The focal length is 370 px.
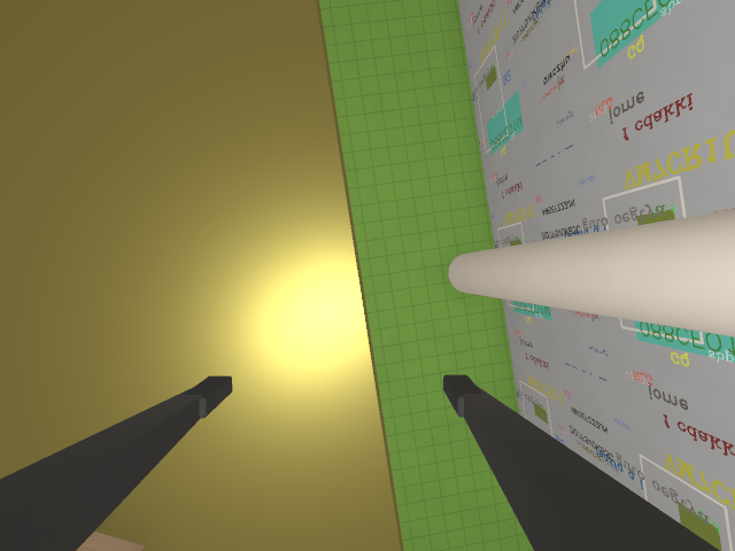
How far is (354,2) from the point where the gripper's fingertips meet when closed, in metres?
0.936

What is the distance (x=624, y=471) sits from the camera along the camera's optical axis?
528mm

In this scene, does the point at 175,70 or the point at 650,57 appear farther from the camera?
the point at 650,57

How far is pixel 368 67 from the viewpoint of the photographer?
2.735 ft

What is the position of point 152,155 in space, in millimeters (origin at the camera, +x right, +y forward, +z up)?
(-124, 215, 69)

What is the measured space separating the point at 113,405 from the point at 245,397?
0.245ft

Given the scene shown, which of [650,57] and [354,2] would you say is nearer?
[650,57]

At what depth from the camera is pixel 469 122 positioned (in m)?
0.848

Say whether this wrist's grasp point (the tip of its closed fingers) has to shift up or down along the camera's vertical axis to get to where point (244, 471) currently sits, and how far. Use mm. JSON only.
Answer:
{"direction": "down", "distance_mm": 69}

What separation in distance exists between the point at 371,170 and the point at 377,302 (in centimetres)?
29.5

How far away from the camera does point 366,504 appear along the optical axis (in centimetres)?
22.4

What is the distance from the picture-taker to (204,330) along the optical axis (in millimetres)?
218

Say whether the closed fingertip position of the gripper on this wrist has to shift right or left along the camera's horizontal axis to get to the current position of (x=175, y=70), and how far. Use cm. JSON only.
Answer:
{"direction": "left", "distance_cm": 9.8}

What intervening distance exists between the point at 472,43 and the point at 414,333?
0.643m

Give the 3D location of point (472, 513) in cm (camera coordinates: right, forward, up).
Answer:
(24.0, 85.4, -54.4)

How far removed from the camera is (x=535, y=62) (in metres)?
0.587

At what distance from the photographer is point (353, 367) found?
223mm

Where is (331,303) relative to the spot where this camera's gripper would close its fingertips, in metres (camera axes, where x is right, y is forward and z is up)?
(-0.009, 0.063, 0.029)

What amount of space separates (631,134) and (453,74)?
0.523 metres

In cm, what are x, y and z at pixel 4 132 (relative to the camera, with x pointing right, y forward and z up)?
(-20.5, 21.1, 8.0)

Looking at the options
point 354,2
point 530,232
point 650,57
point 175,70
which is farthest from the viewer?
point 354,2

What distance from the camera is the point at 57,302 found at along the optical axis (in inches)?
8.38

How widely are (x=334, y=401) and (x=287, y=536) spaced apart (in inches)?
3.33

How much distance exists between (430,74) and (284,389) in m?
0.833

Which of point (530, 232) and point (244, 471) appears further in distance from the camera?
point (530, 232)

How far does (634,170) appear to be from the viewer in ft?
1.408

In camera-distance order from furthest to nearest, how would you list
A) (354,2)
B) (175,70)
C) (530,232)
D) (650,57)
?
(354,2), (530,232), (650,57), (175,70)
